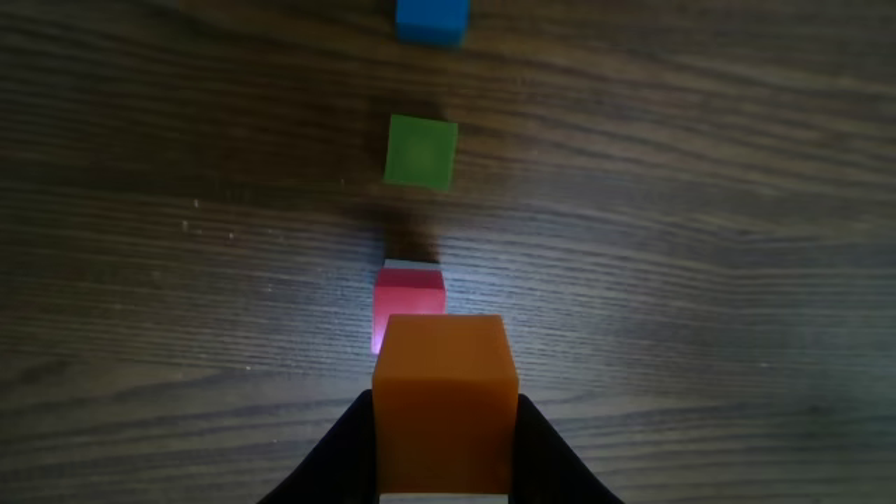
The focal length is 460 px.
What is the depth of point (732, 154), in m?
0.208
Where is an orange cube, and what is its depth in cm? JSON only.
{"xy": [444, 396], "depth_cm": 8.1}
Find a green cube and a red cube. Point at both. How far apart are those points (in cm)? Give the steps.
Green cube: at (419, 149), depth ≈ 17.3 cm
Red cube: at (408, 296), depth ≈ 16.2 cm
Difference in the image plane ≈ 5.5 cm
Depth difference = 17.3 − 16.2 = 1.1 cm
Straight-line distance = √(difference in the image plane² + depth difference²) = √(5.5² + 1.1²) = 5.6 cm
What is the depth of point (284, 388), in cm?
21.9
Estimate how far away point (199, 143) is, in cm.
19.2
